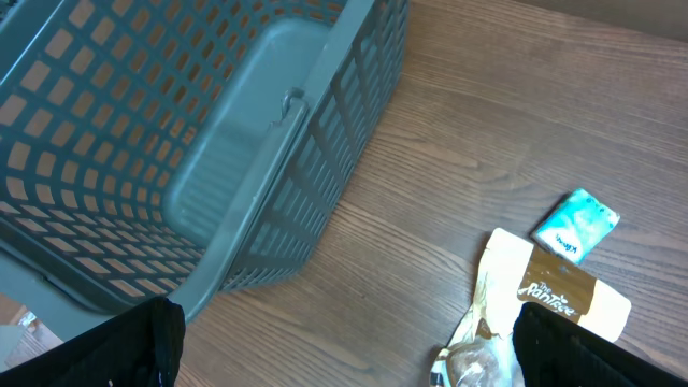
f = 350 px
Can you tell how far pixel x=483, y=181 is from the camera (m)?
0.440 m
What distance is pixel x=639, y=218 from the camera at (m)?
0.395 m
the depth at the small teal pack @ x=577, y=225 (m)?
0.376 m
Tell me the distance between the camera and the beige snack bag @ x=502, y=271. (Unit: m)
0.367 m
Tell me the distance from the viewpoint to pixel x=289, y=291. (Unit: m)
0.448 m
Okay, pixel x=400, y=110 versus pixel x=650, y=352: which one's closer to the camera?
Pixel x=650, y=352
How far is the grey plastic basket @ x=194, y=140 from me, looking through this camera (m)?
0.494 m
